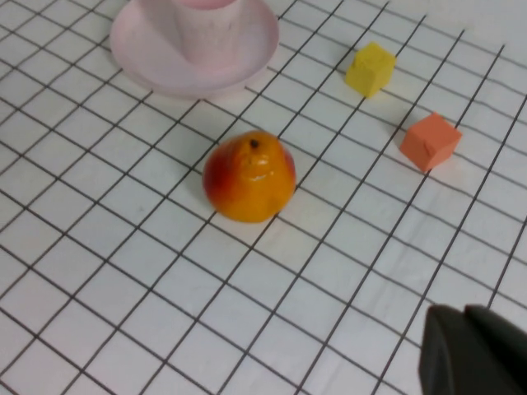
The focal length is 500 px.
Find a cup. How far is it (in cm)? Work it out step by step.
Location: (203, 24)
Edges: (179, 34), (240, 34)
Size in pixels = 240 - 179 = 61 px
Actual size ≈ 6.3 cm
Depth = focal length × actual size / size in pixels = 500 × 6.3 / 61 = 51.6 cm
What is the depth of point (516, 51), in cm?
58.5
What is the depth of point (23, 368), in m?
0.392
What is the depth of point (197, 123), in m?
0.517
